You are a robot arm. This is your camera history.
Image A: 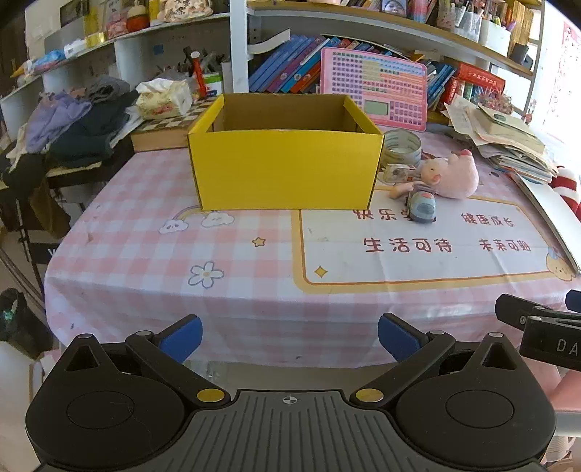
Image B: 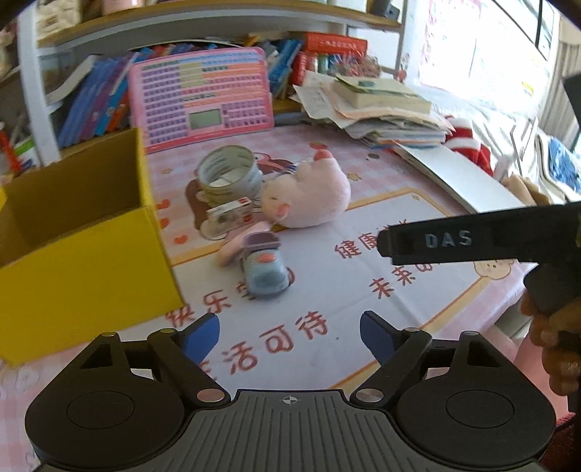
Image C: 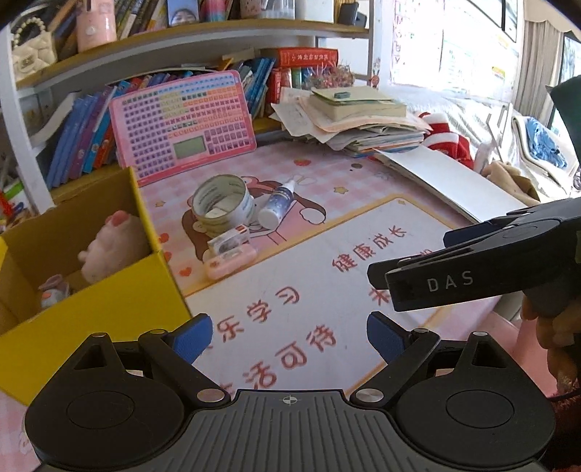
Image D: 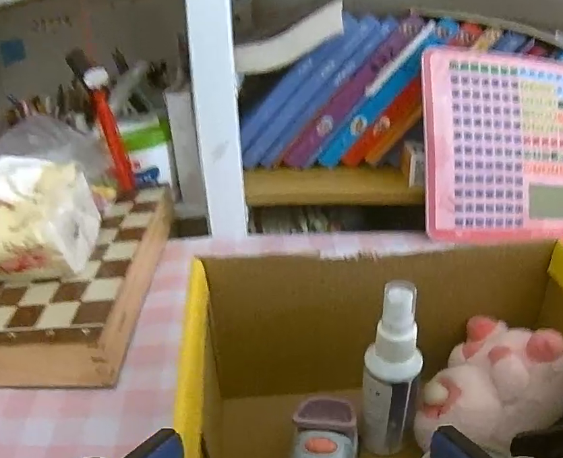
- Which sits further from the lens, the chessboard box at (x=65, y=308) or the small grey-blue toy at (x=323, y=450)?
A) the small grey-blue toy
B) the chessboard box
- B) the chessboard box
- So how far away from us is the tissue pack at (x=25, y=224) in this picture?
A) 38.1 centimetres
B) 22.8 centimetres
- A) 38.1 centimetres
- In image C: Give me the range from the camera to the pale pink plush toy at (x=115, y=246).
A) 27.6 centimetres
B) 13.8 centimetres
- A) 27.6 centimetres
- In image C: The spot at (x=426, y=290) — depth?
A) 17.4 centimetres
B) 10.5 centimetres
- B) 10.5 centimetres
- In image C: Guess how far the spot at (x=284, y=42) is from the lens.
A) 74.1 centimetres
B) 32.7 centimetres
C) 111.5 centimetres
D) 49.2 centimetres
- A) 74.1 centimetres
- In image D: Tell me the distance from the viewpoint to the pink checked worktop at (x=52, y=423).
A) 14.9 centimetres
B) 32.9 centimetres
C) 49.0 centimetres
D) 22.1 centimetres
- B) 32.9 centimetres
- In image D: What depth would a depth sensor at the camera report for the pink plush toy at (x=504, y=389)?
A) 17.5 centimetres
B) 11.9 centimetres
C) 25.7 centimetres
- C) 25.7 centimetres
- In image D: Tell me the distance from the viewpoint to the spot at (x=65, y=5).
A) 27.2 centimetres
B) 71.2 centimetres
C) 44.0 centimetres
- B) 71.2 centimetres
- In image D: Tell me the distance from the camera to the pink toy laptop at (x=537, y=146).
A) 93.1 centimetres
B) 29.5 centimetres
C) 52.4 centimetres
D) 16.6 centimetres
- C) 52.4 centimetres
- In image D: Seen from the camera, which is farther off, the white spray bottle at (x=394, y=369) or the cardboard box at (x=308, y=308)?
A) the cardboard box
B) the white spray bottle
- A) the cardboard box
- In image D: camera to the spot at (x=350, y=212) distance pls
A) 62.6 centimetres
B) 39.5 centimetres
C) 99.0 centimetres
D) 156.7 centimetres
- A) 62.6 centimetres
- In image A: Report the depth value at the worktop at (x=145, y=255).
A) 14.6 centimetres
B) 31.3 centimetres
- B) 31.3 centimetres
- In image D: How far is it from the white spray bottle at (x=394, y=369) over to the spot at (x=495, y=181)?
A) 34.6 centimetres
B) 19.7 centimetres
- A) 34.6 centimetres
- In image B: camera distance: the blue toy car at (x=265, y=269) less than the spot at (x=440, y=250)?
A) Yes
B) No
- B) No
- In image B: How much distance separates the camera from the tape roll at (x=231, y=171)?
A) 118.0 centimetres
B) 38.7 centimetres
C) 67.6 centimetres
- B) 38.7 centimetres
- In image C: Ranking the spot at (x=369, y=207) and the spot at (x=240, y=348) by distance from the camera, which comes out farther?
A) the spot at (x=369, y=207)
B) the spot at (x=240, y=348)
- A) the spot at (x=369, y=207)
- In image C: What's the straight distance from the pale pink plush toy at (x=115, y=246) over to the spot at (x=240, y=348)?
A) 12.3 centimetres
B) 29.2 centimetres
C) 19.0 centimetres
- C) 19.0 centimetres
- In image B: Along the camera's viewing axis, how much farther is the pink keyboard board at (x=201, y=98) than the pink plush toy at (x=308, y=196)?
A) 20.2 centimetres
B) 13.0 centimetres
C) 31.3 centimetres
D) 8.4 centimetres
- A) 20.2 centimetres
